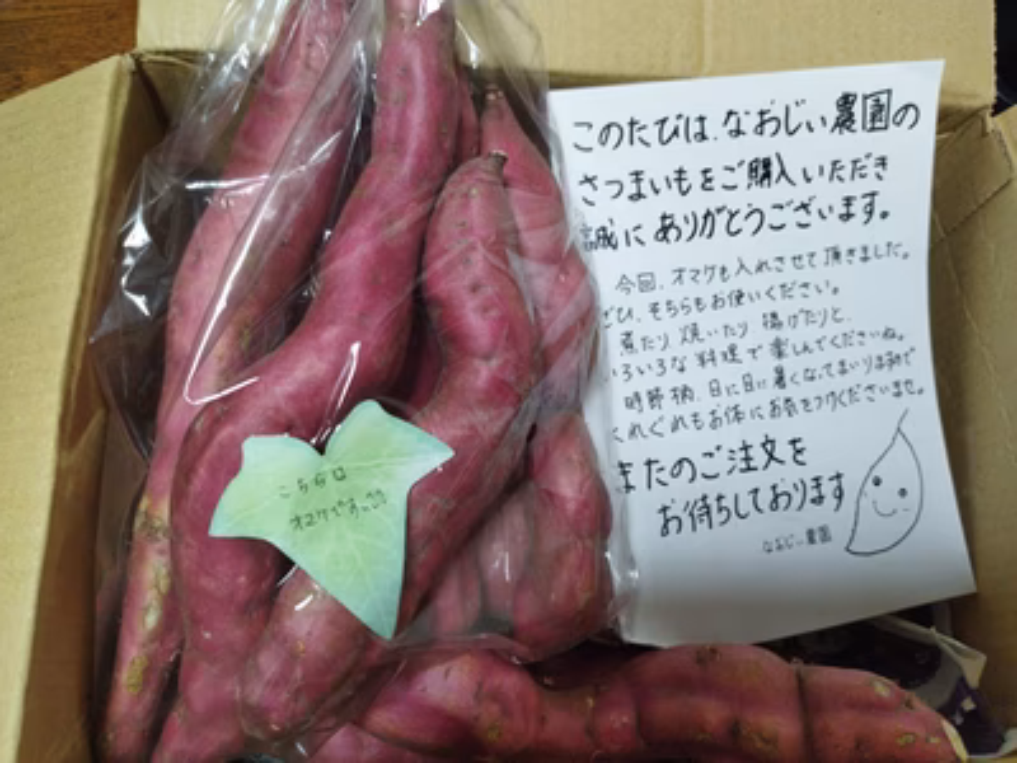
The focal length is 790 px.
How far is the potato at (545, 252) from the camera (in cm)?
34.0
